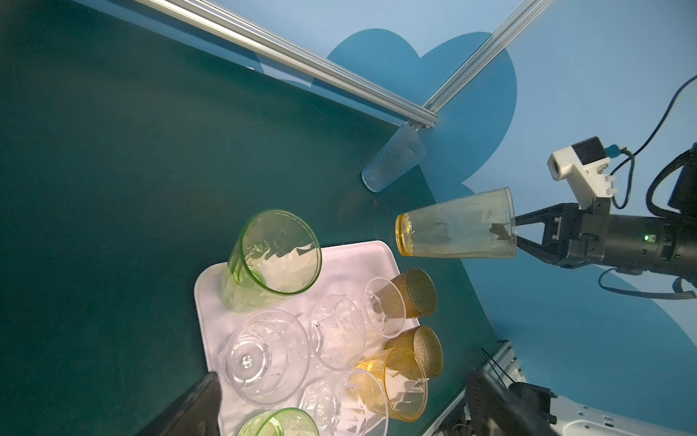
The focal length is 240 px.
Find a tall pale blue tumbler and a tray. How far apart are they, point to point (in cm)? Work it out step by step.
Tall pale blue tumbler: at (403, 153), depth: about 50.5 cm
Tray: at (354, 262), depth: about 46.6 cm
Offset in the image plane: about 23.1 cm
Depth offset = 50.5 - 46.6 = 3.9 cm
Distance = sqrt(offset in the image plane^2 + depth offset^2) = sqrt(23.1^2 + 3.9^2) = 23.4 cm
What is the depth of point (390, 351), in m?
0.361
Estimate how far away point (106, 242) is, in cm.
26.3
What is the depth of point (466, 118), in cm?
75.5
